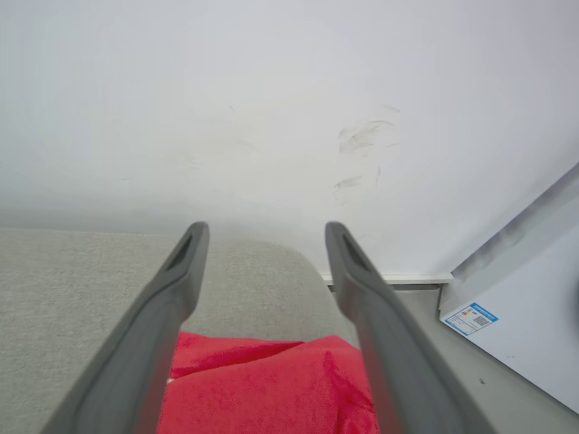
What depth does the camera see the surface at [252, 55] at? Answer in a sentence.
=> The camera is 36.1 cm from the surface at [252, 55].
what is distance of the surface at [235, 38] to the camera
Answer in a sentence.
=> I'd say 34.3 cm.
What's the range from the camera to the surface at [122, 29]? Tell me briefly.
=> Looks like 30.2 cm.
